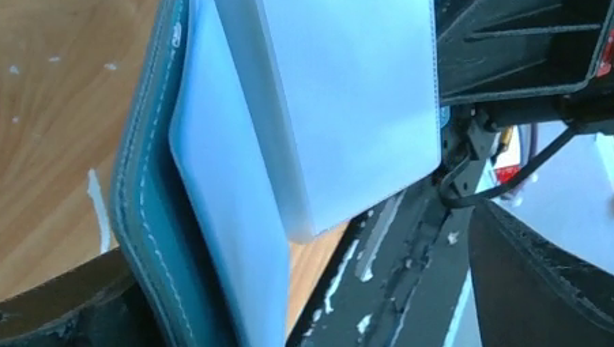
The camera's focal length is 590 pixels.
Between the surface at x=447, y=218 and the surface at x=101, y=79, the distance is 25.8cm.
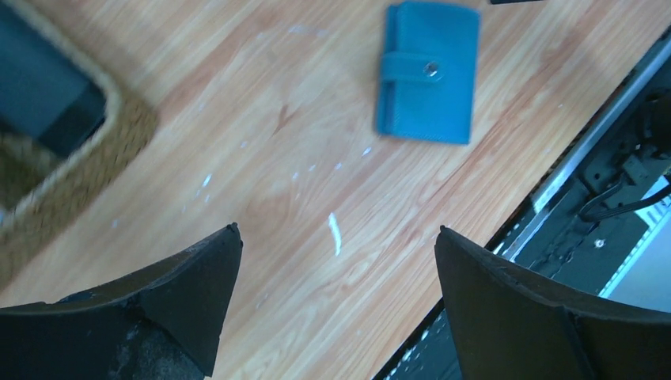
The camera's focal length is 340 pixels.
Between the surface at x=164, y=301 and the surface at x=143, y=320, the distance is 0.9cm.
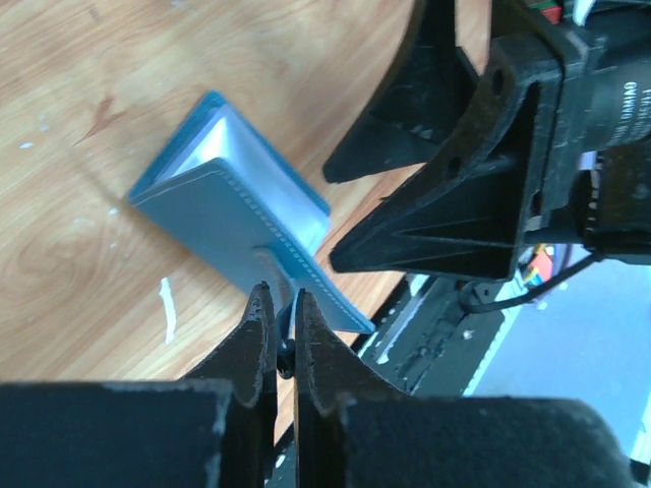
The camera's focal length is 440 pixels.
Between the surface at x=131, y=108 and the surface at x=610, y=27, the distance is 20.0cm.
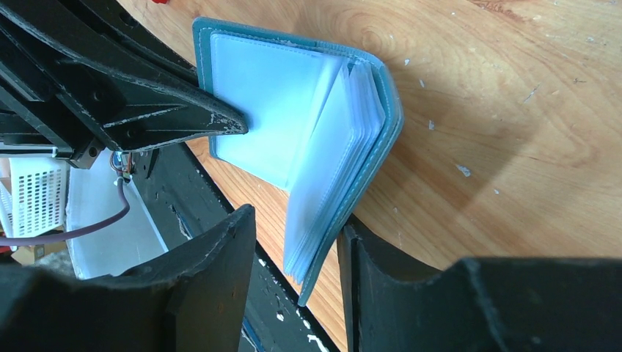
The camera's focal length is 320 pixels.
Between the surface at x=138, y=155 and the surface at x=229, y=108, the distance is 28.7cm.
